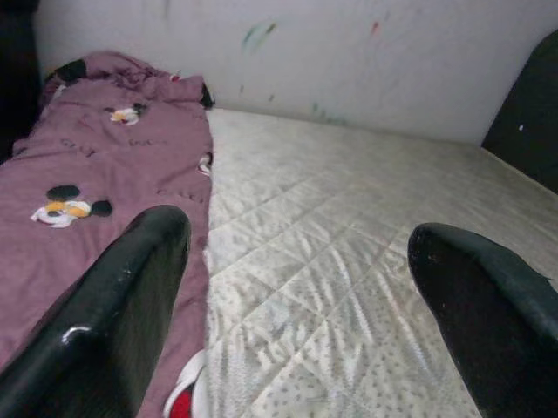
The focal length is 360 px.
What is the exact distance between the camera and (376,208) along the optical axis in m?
0.93

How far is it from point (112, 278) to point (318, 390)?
1.552 feet

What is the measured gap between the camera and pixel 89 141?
84.2cm

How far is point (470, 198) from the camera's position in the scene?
44.42 inches

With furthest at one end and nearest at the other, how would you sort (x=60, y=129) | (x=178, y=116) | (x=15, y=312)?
(x=178, y=116) > (x=60, y=129) > (x=15, y=312)

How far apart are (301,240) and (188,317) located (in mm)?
319

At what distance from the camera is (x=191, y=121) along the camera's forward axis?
1053 mm

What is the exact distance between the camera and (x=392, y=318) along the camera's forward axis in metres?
0.61

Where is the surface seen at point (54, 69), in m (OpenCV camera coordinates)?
(-0.756, -0.465, 1.169)

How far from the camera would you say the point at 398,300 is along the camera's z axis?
0.65 meters

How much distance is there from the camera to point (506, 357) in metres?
0.06

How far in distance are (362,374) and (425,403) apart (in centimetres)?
9.0

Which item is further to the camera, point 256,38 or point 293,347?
point 256,38

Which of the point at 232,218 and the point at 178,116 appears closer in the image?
the point at 232,218

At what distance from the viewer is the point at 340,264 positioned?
2.304ft

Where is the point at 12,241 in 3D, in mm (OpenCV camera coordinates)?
(-423, 52, 553)

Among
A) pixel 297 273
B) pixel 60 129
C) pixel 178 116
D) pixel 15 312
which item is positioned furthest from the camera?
pixel 178 116

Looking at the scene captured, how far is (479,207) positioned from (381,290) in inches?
24.29

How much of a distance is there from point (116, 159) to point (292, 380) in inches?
24.21

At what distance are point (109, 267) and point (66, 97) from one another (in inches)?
45.26

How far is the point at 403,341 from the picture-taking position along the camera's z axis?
569mm

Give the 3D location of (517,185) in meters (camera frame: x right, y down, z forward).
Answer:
(0.888, -0.090, 1.326)

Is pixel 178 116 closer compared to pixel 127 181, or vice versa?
pixel 127 181
